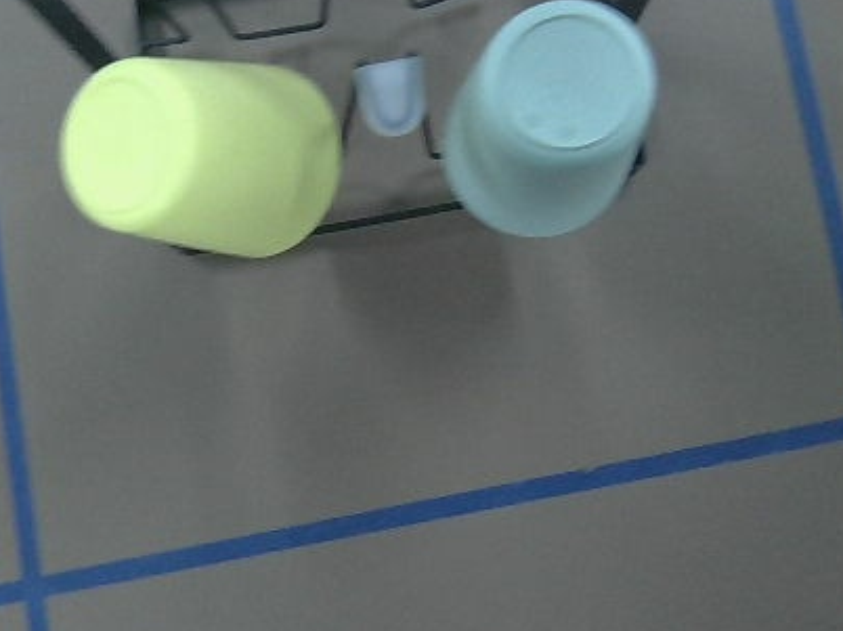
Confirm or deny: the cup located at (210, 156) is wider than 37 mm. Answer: Yep.
